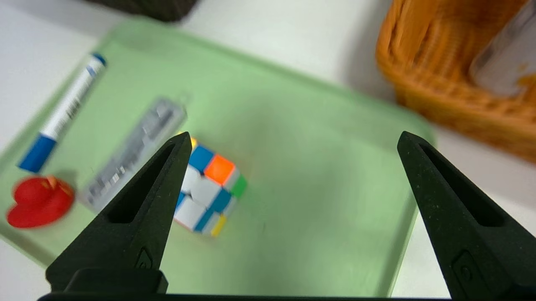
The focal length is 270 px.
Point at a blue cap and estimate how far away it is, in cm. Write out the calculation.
Pixel: (36, 157)
Opposite edges: (27, 170), (49, 137)
Size in the image = sqrt((49 - 27)**2 + (170 - 137)**2) = 40 px
Physical size ~ 3.7 cm
Distance from the camera = focal length * physical size / size in the image = 270 * 3.7 / 40 = 25.0 cm
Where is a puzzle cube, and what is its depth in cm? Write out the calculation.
Pixel: (212, 187)
Opposite edges: (182, 224), (222, 156)
Size in the image = sqrt((222 - 182)**2 + (224 - 156)**2) = 79 px
Physical size ~ 5.6 cm
Distance from the camera = focal length * physical size / size in the image = 270 * 5.6 / 79 = 19.1 cm
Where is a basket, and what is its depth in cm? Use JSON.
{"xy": [436, 32], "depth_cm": 29.4}
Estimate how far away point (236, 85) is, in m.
0.301
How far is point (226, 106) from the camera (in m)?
0.291
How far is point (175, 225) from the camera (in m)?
0.245
